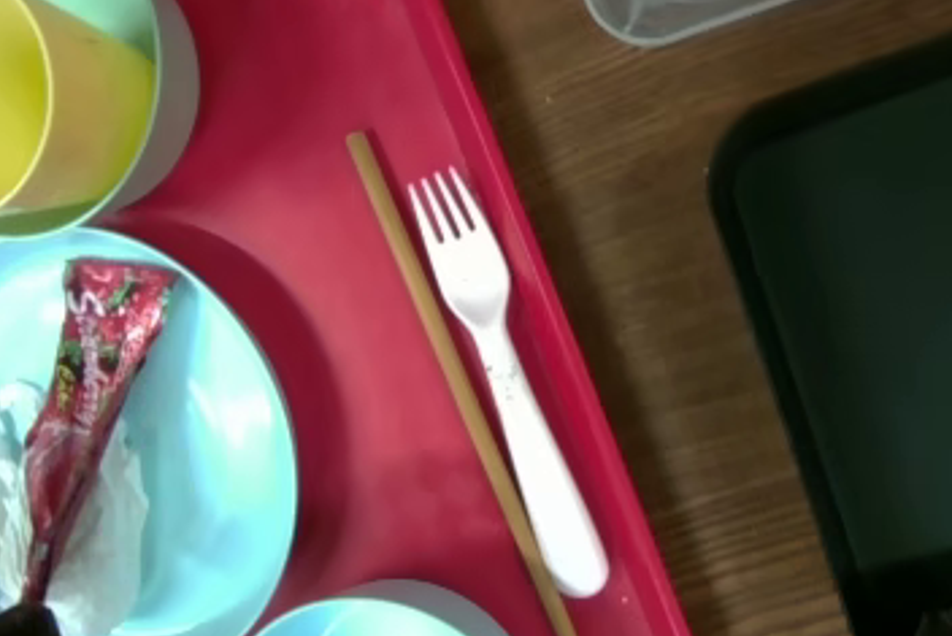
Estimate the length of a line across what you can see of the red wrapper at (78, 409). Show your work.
Actual size ≈ 12.4 cm
Edges: (24, 584), (124, 264)
Size in pixels = √((124 - 24)² + (584 - 264)²) = 335 px
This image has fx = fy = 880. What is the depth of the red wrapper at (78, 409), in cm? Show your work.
Distance = focal length · actual size / size in pixels = 880 · 12.4 / 335 = 32.6 cm
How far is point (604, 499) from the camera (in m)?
0.310
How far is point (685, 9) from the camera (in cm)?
28.7
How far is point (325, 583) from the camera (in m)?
0.345
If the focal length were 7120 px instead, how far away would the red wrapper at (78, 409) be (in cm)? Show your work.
Distance = focal length · actual size / size in pixels = 7120 · 12.4 / 335 = 263.5 cm
